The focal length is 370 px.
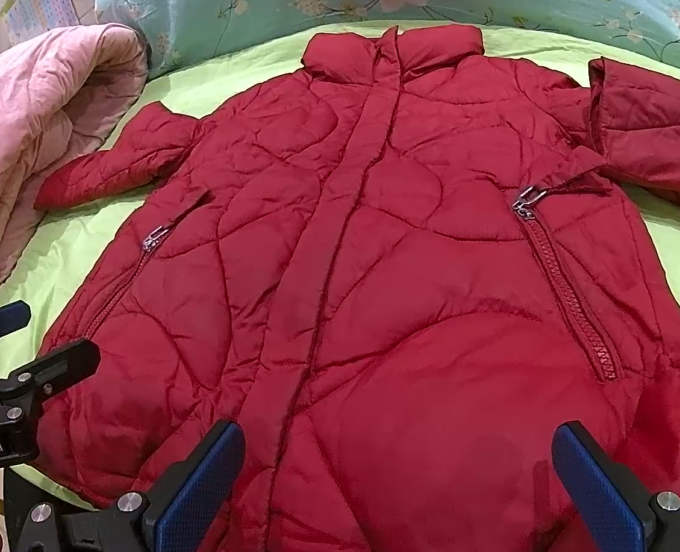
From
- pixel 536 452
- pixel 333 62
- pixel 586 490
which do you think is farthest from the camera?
pixel 333 62

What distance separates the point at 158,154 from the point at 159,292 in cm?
22.6

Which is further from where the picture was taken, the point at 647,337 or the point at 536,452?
the point at 647,337

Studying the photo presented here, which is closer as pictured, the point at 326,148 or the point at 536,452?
the point at 536,452

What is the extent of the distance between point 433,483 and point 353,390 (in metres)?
0.063

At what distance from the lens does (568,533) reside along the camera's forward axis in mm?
86

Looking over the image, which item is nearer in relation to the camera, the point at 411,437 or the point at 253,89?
the point at 411,437

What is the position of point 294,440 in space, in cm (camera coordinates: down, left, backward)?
(8.0, 2.4, -17.0)

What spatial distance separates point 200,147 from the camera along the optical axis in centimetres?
40.7

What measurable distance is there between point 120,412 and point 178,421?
0.152 feet

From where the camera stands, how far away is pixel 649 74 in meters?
0.214

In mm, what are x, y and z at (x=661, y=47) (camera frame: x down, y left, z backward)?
(-405, -496, -345)

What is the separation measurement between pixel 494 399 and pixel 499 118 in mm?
283

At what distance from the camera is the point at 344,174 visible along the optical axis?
1.012 feet

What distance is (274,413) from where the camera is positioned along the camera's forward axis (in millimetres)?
182

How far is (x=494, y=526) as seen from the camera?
3.90 inches

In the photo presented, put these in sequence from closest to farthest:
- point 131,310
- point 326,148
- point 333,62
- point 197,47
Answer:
point 131,310
point 326,148
point 333,62
point 197,47

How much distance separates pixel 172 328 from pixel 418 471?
0.651 ft

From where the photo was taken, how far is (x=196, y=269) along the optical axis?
277 millimetres

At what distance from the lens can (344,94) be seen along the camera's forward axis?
1.420ft

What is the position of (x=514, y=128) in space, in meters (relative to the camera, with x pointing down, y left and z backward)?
(-0.140, -0.154, -0.296)

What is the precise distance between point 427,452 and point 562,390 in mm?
62

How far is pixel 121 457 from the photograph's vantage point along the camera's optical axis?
199mm
